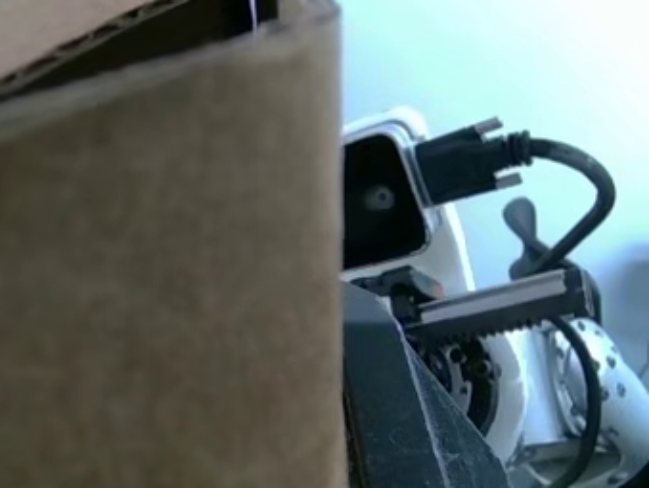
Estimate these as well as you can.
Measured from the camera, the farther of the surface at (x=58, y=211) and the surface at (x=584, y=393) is the surface at (x=584, y=393).
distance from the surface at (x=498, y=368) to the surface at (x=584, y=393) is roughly 71 millimetres
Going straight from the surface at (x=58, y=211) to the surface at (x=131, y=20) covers 20 millimetres.
